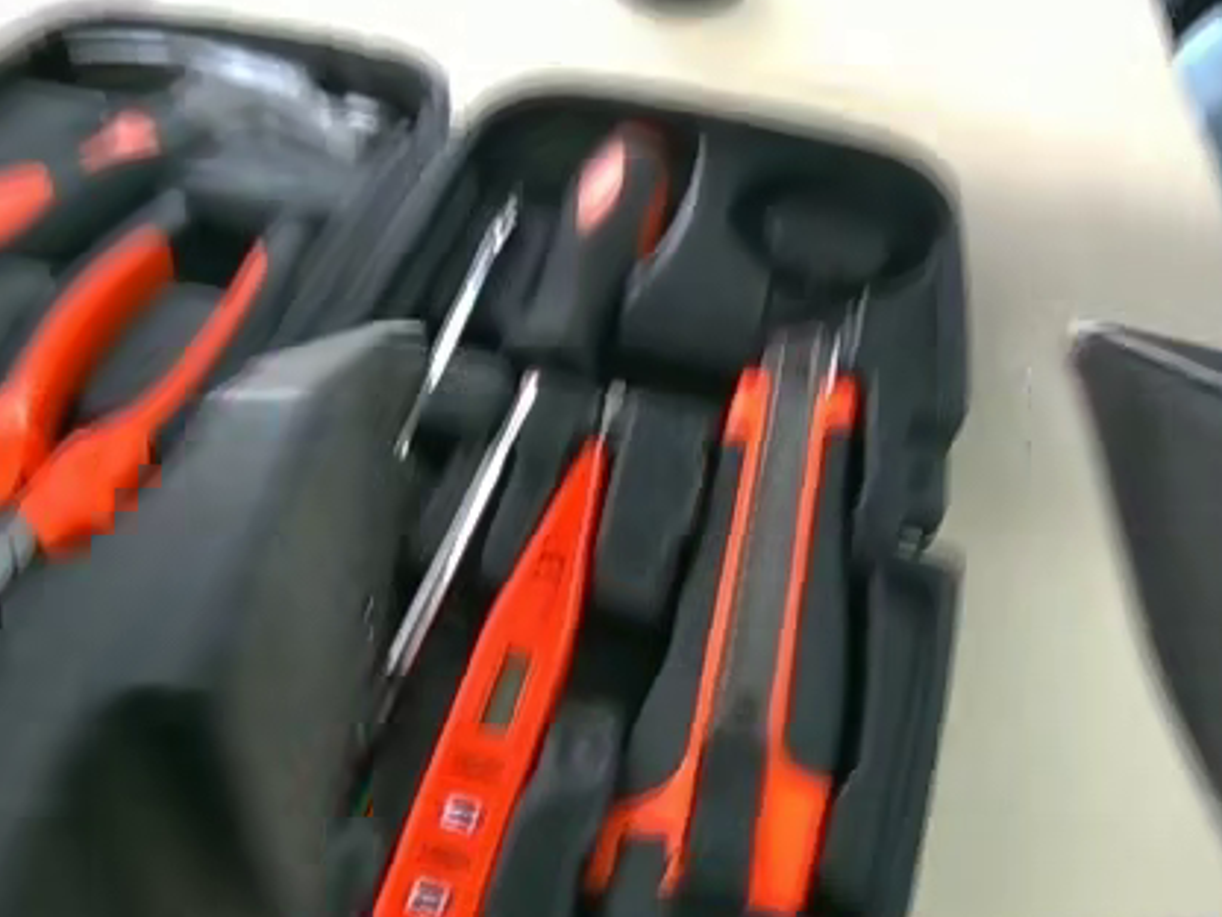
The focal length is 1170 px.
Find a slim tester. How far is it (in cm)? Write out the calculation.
Pixel: (494, 712)
Edge pixels: (462, 680), (554, 712)
Size in pixels = sqrt((554 - 462)**2 + (712 - 680)**2) = 97 px
Real size ~ 1.8 cm
Distance from the camera = focal length * real size / size in pixels = 1170 * 1.8 / 97 = 21.7 cm
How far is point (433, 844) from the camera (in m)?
0.192
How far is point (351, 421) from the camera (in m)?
0.086
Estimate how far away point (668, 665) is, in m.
0.222
